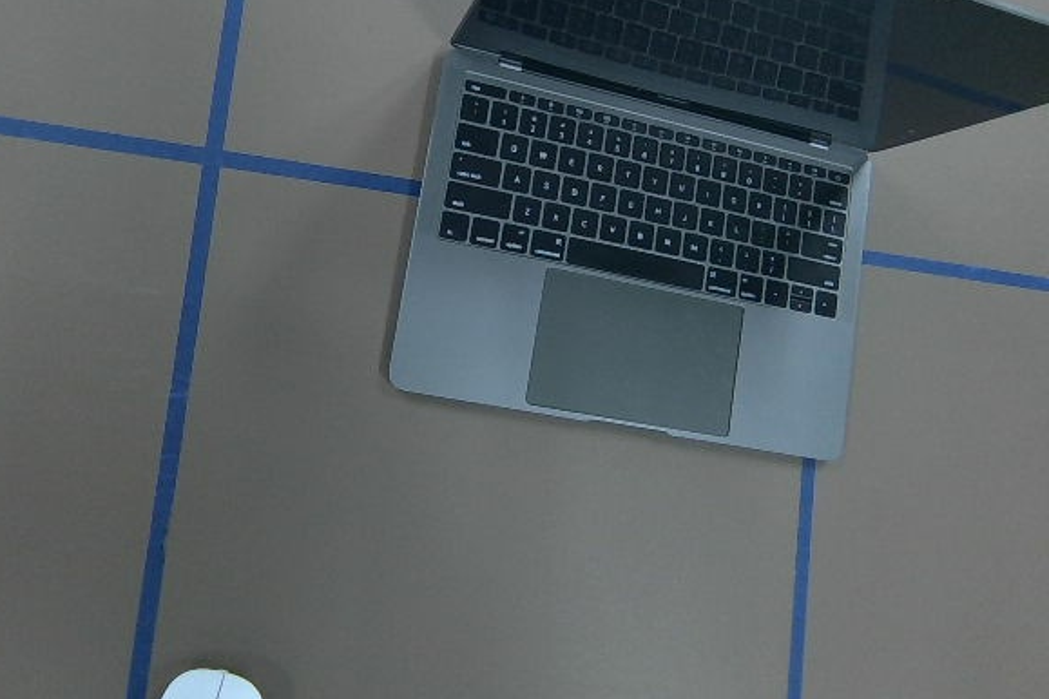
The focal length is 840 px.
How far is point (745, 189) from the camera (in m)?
0.556
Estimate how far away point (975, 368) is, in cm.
59.3
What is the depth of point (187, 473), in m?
0.467
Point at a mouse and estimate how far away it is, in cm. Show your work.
Position in the image: (218, 685)
Edges: (165, 690), (256, 690)
Size in the image = 256 - 165 = 91 px
Physical size ≈ 4.7 cm
Depth = focal length × physical size / size in the image = 840 × 4.7 / 91 = 43.4 cm
